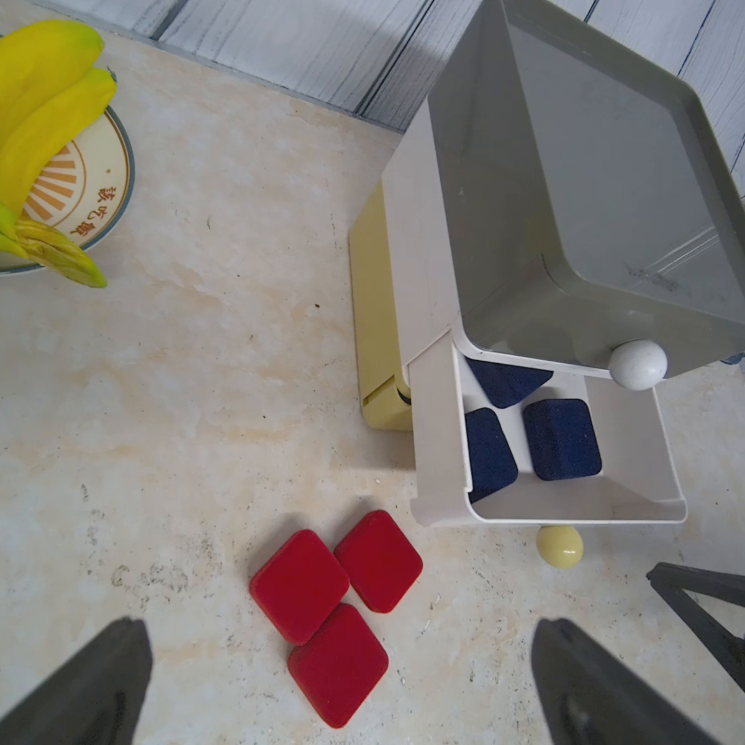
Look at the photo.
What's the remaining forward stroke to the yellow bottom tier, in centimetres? 29.0
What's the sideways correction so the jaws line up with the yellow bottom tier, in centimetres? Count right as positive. +3.9
